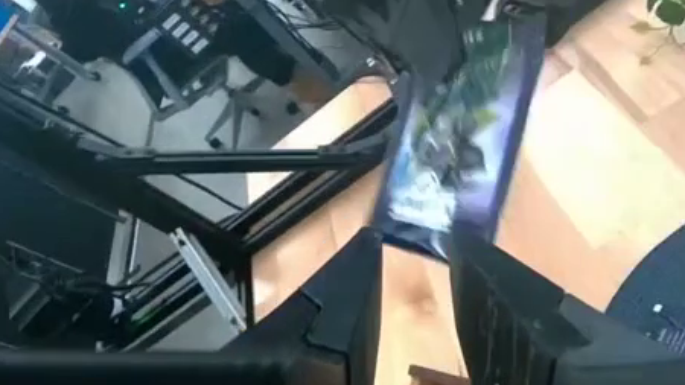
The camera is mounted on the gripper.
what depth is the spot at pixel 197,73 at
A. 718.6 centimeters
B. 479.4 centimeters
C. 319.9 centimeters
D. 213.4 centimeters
D
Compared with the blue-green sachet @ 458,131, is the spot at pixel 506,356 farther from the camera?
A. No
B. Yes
A
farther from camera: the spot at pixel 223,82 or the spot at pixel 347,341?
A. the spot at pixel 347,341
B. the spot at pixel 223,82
B
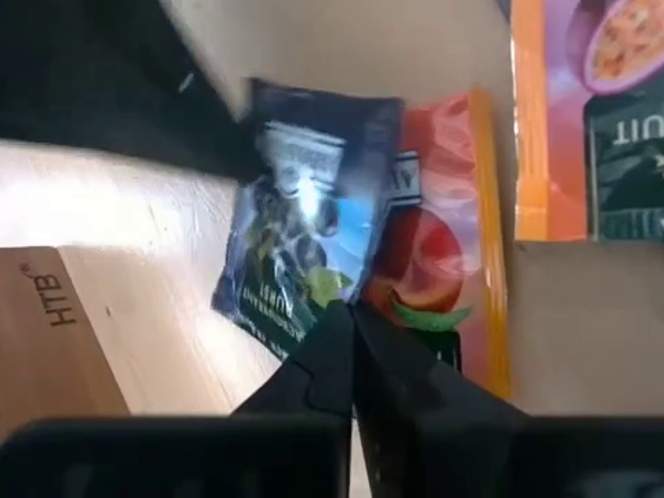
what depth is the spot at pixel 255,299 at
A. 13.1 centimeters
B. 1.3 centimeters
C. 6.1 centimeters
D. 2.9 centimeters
A
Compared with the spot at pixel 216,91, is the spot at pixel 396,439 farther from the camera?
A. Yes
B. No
B
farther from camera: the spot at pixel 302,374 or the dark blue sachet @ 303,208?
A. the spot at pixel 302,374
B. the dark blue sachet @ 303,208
B
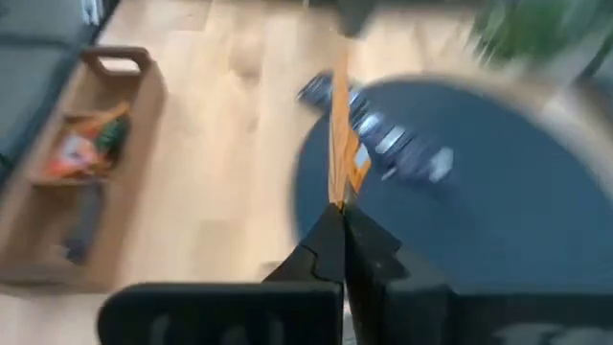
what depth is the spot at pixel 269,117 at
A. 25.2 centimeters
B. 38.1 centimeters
B
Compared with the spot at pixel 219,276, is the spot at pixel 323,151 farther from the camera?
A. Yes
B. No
A
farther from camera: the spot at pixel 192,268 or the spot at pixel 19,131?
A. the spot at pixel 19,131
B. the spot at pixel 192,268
A
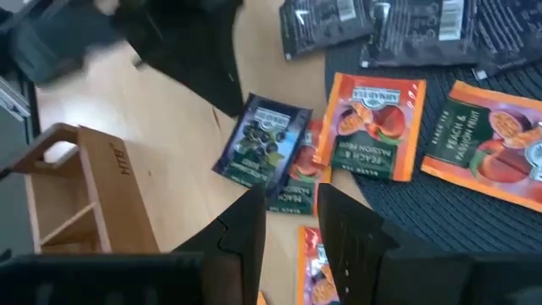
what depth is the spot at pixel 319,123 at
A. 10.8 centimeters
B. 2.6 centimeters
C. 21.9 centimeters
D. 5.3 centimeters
C
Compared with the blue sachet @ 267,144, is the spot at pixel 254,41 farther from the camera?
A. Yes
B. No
A
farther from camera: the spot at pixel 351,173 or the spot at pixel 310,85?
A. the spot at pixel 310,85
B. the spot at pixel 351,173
A
